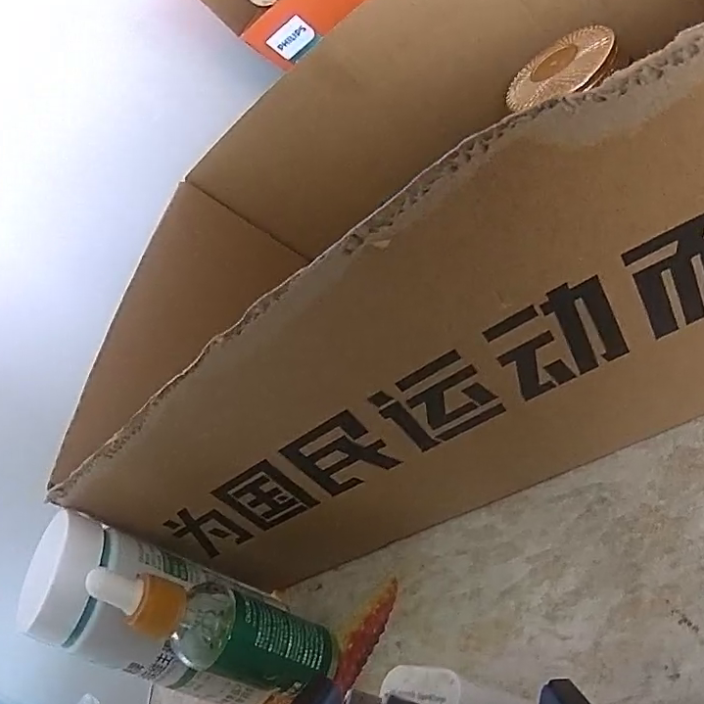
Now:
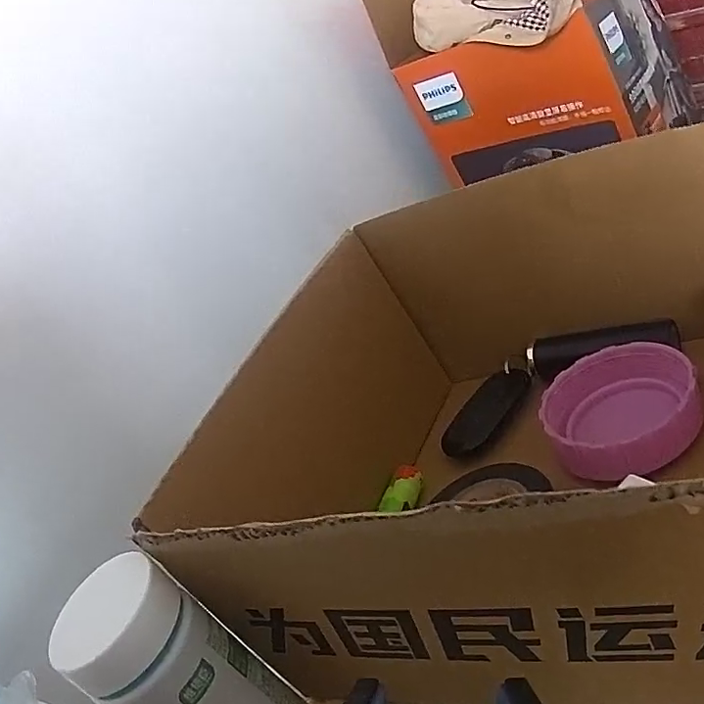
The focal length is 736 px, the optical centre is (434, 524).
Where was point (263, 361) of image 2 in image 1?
[129, 318]
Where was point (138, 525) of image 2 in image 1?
[51, 486]
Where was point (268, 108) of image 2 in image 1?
[138, 117]
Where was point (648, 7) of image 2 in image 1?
out of view
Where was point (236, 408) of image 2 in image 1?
[114, 365]
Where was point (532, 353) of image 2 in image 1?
hidden
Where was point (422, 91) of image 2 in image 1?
[276, 43]
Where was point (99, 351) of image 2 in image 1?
[64, 392]
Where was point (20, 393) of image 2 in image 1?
[5, 457]
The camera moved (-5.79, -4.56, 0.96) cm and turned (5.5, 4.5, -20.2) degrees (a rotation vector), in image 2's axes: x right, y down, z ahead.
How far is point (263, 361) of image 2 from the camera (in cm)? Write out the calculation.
Same point in image 1: (129, 318)
Lens distortion: too large to triangulate
Depth by eye ≈ 30.9 cm
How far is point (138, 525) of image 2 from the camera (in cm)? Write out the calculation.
Same point in image 1: (51, 486)
Lens distortion: too large to triangulate
Depth by eye ≈ 24.8 cm
